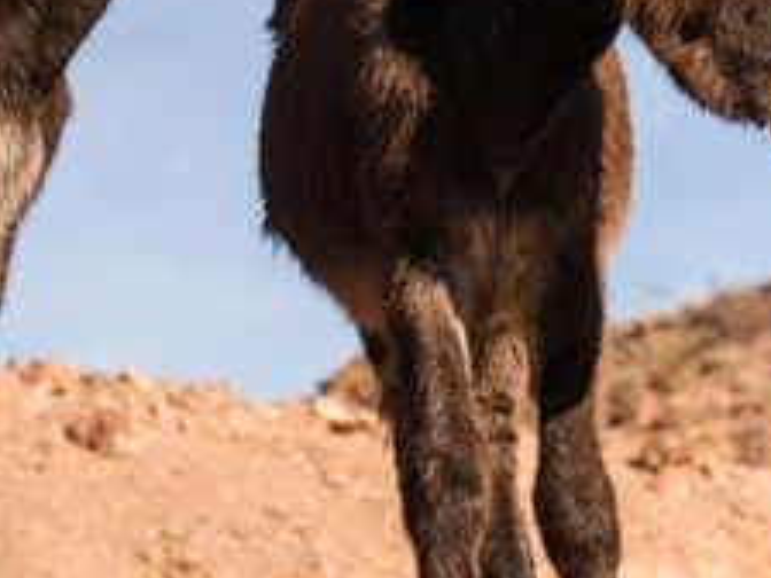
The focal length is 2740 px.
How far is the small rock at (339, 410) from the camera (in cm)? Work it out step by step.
Opposite edges: (309, 402), (372, 429)
Real size ~ 39.5 cm
Size in pixels = sqrt((372 - 309)**2 + (429 - 402)**2) = 69 px
Distance from the camera = focal length * real size / size in pixels = 2740 * 39.5 / 69 = 1568.6 cm
